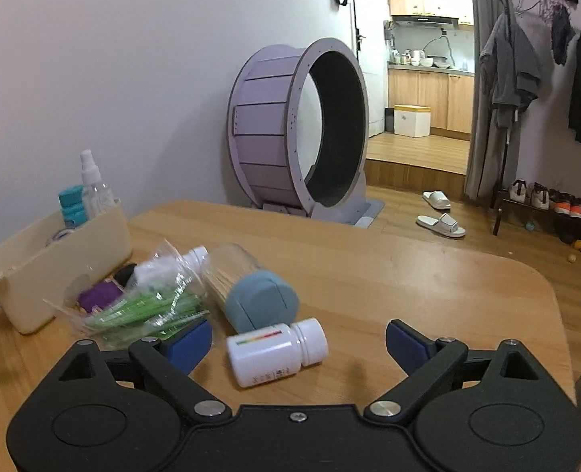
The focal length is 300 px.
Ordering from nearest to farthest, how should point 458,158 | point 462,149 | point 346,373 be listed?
point 346,373
point 458,158
point 462,149

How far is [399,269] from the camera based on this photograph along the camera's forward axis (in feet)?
0.887

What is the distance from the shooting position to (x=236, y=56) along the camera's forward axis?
1.132m

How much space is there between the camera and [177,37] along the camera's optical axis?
864mm

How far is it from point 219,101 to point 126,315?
114.4 centimetres

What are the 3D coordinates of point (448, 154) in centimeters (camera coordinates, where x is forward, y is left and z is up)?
(209.4, -125.9, 66.5)

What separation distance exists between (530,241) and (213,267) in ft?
5.422

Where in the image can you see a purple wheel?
(298, 133)

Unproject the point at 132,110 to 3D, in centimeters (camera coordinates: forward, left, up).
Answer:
(82.8, 52.1, 42.1)

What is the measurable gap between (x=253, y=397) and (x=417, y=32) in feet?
12.942

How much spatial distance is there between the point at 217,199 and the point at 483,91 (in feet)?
4.939

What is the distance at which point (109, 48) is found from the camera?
0.670 meters

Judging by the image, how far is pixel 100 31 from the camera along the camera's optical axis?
617 mm

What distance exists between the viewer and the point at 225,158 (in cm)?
125.7

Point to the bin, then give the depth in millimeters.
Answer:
[50,266], 219 millimeters

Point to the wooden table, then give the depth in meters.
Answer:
(410, 274), 0.264 meters

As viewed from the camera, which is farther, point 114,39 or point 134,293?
point 114,39

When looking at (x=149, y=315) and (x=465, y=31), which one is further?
(x=465, y=31)

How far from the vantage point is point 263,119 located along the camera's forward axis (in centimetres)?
98.9

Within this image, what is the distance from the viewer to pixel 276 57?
3.331ft

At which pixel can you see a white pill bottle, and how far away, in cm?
[275, 352], 15.9 cm
